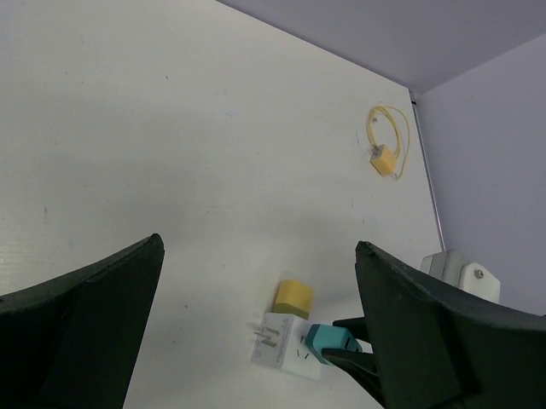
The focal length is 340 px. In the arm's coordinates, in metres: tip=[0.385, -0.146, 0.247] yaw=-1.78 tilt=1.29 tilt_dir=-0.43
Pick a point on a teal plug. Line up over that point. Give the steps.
Teal plug: pixel (322, 336)
Where the gripper would land: (118, 285)
Error right in the image ≈ 0.177 m
Error up in the image ≈ -0.045 m
Image right, in the arm's axes = (cos(yaw), sin(yaw)) = (cos(-1.78), sin(-1.78)) = (-0.208, -0.978)
Image up, in the arm's axes = (-sin(yaw), cos(yaw)) = (0.978, -0.208)
Move = error right × image right + error up × image up = 0.177 × (-0.208, -0.978) + (-0.045) × (0.978, -0.208) = (-0.081, -0.164) m
Goal = tip + move = (0.385, -0.146) + (-0.081, -0.164) = (0.304, -0.310) m
Distance to move = √((-0.081)² + (-0.164)²) = 0.183 m
Already lined up (within 0.02 m)? 0.183 ≥ 0.02, so no
